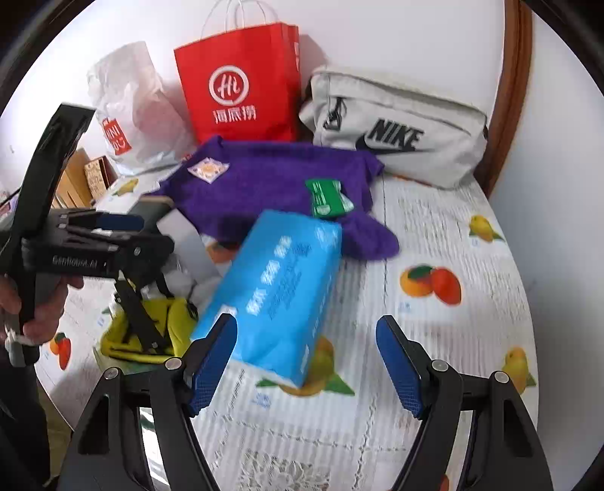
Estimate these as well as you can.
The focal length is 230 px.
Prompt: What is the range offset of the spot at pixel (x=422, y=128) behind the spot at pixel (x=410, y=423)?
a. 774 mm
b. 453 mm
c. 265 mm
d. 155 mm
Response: d. 155 mm

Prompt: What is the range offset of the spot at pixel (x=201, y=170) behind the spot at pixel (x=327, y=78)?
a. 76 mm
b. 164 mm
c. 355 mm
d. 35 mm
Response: a. 76 mm

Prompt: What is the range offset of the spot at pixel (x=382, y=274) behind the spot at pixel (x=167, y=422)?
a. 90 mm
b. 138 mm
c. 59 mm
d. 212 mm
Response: d. 212 mm

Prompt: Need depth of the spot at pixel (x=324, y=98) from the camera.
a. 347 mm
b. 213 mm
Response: a. 347 mm

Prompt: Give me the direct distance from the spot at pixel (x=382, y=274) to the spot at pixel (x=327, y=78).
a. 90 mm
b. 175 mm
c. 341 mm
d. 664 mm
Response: c. 341 mm

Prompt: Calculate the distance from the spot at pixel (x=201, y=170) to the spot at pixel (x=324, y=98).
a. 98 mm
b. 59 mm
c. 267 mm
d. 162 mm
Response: c. 267 mm

